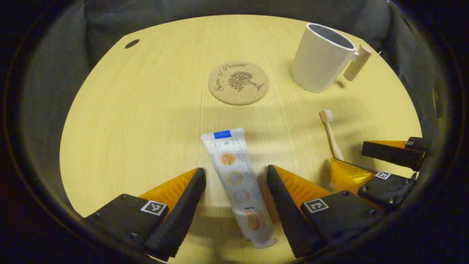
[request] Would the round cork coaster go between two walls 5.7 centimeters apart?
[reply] Nope
